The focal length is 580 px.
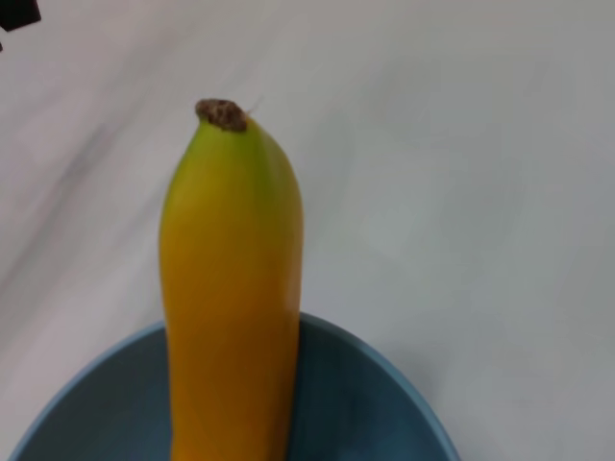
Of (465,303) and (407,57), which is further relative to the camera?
(407,57)

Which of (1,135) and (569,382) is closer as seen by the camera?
(569,382)

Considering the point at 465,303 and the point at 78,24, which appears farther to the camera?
the point at 78,24

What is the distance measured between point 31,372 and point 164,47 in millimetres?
240

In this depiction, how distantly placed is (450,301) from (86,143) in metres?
0.279

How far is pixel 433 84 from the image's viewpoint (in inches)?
12.75

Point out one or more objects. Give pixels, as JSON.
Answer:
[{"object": "banana", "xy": [232, 289]}]

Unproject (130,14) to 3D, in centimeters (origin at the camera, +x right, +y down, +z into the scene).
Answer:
(-14.4, -17.1, 46.2)

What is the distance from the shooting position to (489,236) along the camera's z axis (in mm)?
270

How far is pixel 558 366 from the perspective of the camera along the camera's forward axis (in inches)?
9.17

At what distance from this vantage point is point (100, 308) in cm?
33.1

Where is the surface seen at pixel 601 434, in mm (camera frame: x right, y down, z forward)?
(106, 75, 216)

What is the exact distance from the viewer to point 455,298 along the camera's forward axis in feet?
0.857

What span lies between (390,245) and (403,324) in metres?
0.042

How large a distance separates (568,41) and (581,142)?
0.065m

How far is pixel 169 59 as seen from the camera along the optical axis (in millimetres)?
419

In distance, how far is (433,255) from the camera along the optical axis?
275 mm

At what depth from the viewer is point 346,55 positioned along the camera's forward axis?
358 millimetres
